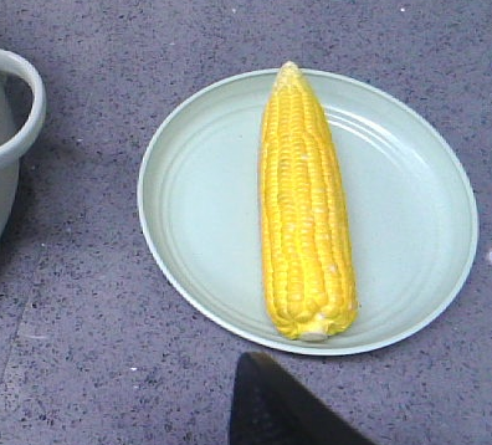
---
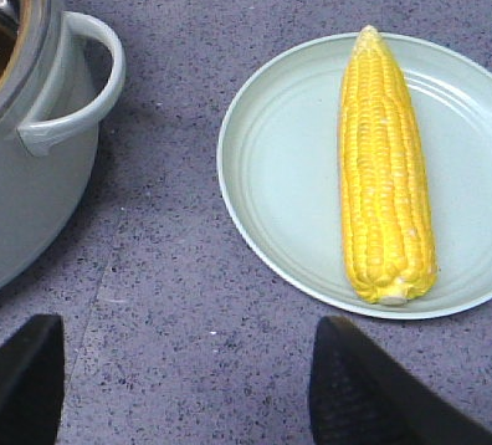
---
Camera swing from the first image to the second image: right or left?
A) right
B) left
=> B)
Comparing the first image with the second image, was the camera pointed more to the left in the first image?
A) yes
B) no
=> B)
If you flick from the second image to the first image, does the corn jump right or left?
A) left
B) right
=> A)
